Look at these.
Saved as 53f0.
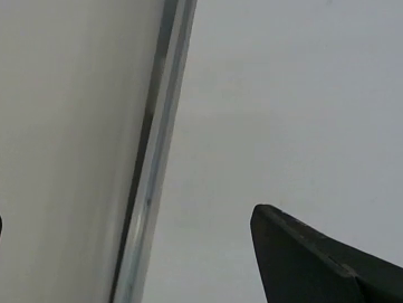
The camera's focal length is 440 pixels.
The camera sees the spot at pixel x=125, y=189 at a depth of 44.8 centimeters.
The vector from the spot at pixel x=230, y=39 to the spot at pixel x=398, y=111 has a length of 16.1 centimeters.
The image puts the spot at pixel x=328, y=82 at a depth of 37.2 centimeters.
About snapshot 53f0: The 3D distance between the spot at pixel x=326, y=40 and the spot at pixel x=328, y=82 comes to 4.0 centimeters.
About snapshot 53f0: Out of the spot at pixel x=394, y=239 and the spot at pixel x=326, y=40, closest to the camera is the spot at pixel x=394, y=239.
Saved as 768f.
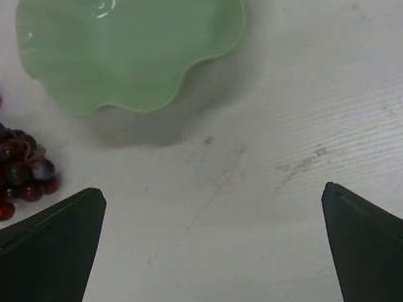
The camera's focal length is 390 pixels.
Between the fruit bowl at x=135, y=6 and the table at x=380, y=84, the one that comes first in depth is the table.
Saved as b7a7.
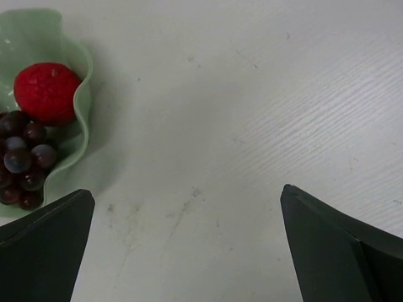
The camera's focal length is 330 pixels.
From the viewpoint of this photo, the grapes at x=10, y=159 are 30.3 centimeters away.
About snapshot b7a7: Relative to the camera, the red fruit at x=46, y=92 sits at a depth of 31.7 centimeters.
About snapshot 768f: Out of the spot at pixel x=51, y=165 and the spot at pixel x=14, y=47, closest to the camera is the spot at pixel x=51, y=165.
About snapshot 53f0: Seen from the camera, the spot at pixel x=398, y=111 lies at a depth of 34.3 centimeters.
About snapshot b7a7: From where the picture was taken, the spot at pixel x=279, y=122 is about 28.5 centimeters away.
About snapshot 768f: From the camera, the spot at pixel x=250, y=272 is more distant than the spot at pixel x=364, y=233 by 20.4 centimeters.
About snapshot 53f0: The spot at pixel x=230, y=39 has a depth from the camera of 42.3 centimeters.
